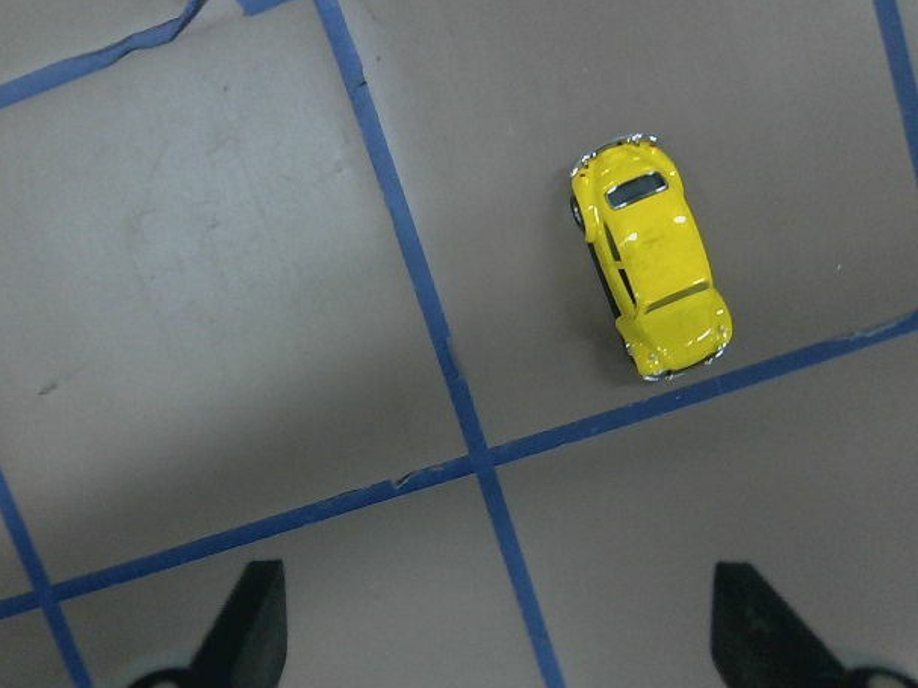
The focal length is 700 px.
The distance separating the car from the fingertips is 191mm.
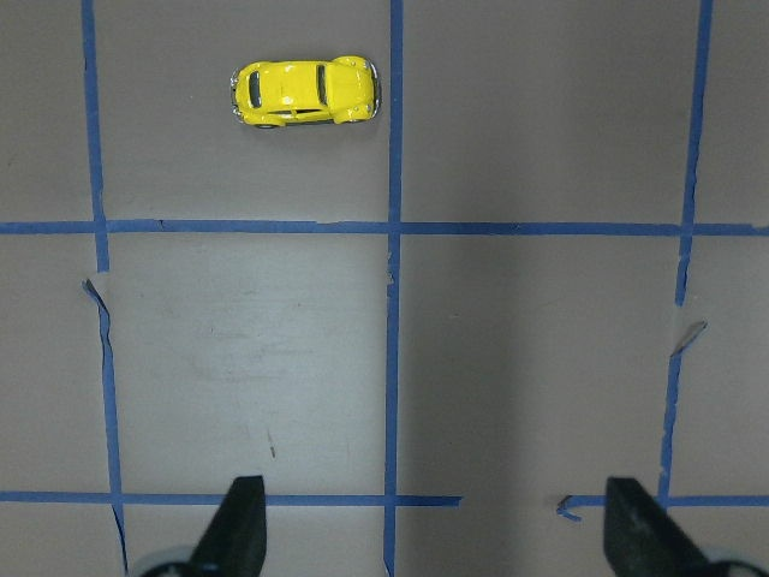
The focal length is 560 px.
The distance separating the car from the fingertips is 331mm.
